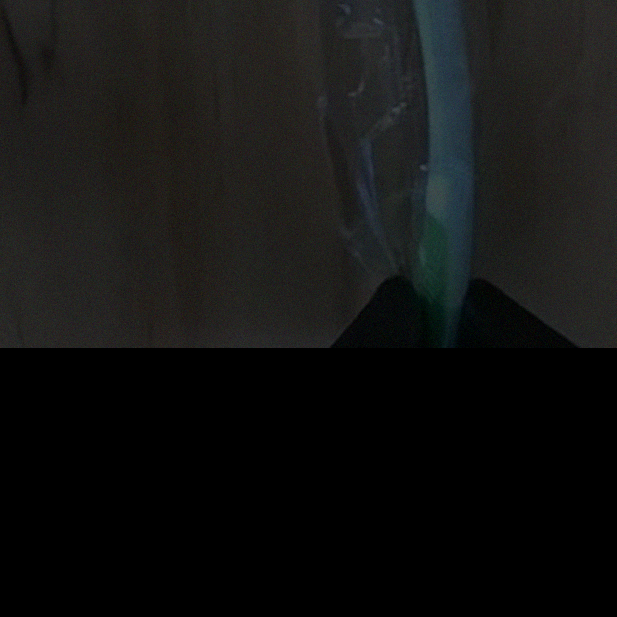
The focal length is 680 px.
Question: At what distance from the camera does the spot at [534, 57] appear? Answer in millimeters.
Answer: about 68 mm

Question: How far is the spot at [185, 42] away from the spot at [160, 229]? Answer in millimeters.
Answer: about 19 mm

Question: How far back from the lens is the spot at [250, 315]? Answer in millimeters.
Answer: about 74 mm

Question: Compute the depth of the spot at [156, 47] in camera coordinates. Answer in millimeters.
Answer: about 64 mm

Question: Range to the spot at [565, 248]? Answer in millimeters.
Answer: about 76 mm

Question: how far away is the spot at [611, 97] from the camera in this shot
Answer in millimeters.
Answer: about 70 mm

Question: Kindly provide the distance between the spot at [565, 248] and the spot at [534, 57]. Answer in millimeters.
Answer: about 23 mm

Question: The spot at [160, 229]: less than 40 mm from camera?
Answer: no

